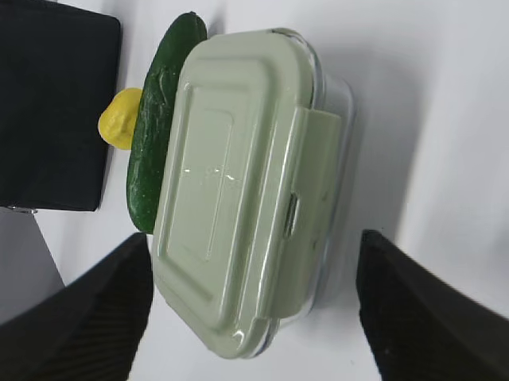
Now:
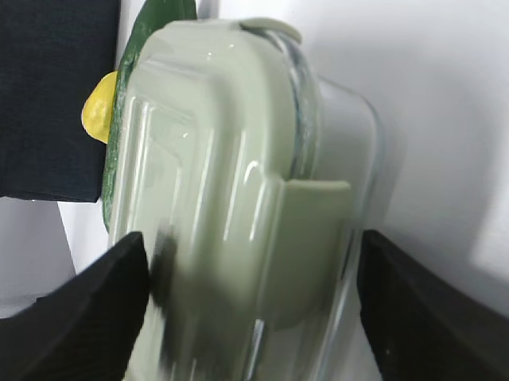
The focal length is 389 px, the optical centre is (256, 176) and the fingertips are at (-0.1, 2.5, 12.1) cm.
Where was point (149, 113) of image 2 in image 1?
[202, 94]
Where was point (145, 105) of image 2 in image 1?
[196, 89]
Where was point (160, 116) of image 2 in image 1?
[213, 92]
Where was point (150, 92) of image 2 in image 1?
[204, 78]
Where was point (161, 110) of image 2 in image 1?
[215, 89]
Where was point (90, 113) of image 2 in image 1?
[109, 121]
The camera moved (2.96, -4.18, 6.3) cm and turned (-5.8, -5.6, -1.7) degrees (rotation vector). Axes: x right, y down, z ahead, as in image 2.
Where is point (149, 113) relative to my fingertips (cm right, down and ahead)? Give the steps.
Same point in image 1: (202, 94)
Lens distortion: small
With the camera's turn undone = (202, 94) rotated by (5.8, 5.6, 1.7) degrees = (243, 52)
Disparity in x = 243 - 149 = 94 px
Pixels from centre = 243 - 256 = -13 px
Depth = (focal length · move right - pixels from centre · move ahead) / disparity = (389 · 2.96 - (-13) · 6.3) / 94 = (1151.44 - (-81.9)) / 94 = 1233.34 / 94 = 13.1 cm
Right of the camera = (x - centre x) · depth / focal length = (149 - 256) · 13.1 / 389 = -3.6 cm
Down from the camera = (y - centre y) · depth / focal length = (113 - 176) · 13.1 / 389 = -2.1 cm
Offset = (right, down, depth) - fingertips = (-3.6, -2.1, 13.1) - (-0.1, 2.5, 12.1) = (-3.5, -4.6, 1.0) cm
Between the fingers? no
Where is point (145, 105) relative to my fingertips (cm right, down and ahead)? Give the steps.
Same point in image 1: (196, 89)
Lens distortion: small
With the camera's turn undone = (196, 89) rotated by (5.8, 5.6, 1.7) degrees = (237, 46)
Disparity in x = 237 - 145 = 92 px
Pixels from centre = 237 - 256 = -19 px
Depth = (focal length · move right - pixels from centre · move ahead) / disparity = (389 · 2.96 - (-19) · 6.3) / 92 = (1151.44 - (-119.7)) / 92 = 1271.14 / 92 = 13.8 cm
Right of the camera = (x - centre x) · depth / focal length = (145 - 256) · 13.8 / 389 = -3.9 cm
Down from the camera = (y - centre y) · depth / focal length = (105 - 176) · 13.8 / 389 = -2.5 cm
Offset = (right, down, depth) - fingertips = (-3.9, -2.5, 13.8) - (-0.1, 2.5, 12.1) = (-3.8, -5.0, 1.7) cm
Between the fingers? no
